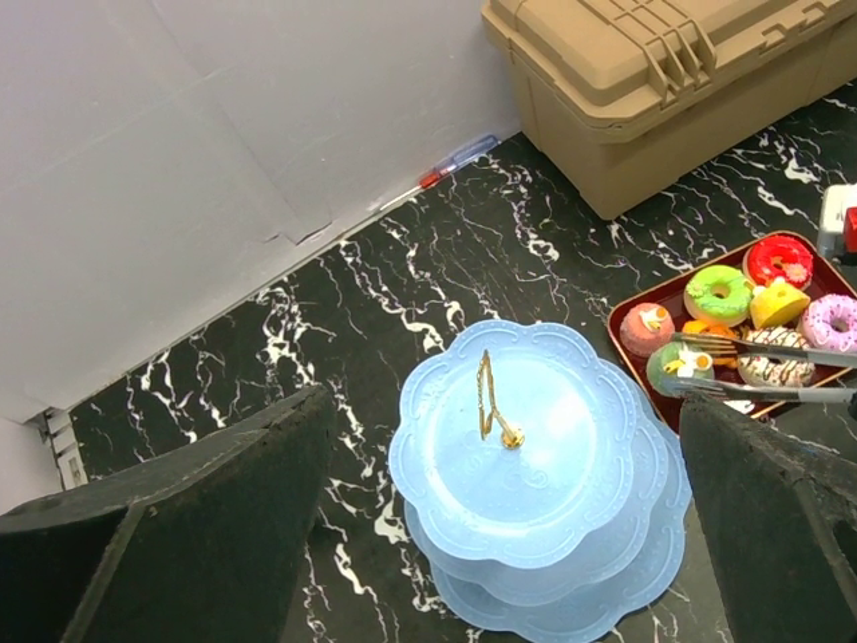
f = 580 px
How much more must the gripper move forward for its fingers to be level with the green cake at pixel column 678, row 366?
[1] 22.4 cm
[2] 41.2 cm
[3] 75.6 cm
[4] 138.7 cm
1
Should the hand be moved left or right to match up with the green cake at pixel column 678, row 366?
[1] right
[2] left
1
Are my fingertips within 30 cm of the light blue three-tier stand at pixel column 525, row 444?
[1] No
[2] Yes
2
